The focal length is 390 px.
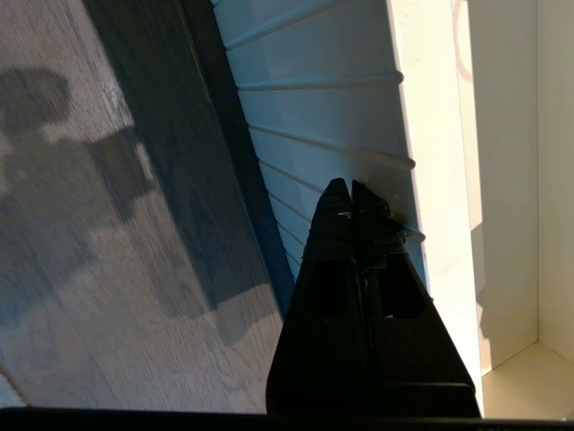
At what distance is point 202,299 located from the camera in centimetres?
53.9

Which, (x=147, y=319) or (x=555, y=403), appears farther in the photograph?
(x=147, y=319)

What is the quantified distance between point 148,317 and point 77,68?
0.307m

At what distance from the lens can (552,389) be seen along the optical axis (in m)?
0.311

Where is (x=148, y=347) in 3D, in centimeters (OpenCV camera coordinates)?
(-18.6, 17.7, 53.0)

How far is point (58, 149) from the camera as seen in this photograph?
1.414 ft

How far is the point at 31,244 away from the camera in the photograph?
44.6cm

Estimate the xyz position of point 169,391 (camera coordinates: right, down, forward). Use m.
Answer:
(-0.168, 0.252, 0.560)

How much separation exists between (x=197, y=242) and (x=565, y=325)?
16.33 inches

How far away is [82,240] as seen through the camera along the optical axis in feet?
1.520

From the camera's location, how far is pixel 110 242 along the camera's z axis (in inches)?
18.69

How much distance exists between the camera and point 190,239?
1.673 feet

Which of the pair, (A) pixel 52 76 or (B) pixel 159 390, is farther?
(B) pixel 159 390

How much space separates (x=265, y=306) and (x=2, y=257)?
323mm

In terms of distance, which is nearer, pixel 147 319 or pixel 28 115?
pixel 28 115

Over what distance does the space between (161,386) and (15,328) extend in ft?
0.646

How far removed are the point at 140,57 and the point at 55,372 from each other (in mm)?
392

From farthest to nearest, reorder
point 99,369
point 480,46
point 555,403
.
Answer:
point 99,369
point 555,403
point 480,46

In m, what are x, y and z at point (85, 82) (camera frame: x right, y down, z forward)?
(-0.214, -0.141, 0.423)

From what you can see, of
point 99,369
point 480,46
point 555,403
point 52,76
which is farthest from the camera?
point 99,369

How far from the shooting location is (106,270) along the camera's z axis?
0.483 meters

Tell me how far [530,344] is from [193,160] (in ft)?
1.366

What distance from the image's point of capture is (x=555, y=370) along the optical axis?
1.053ft
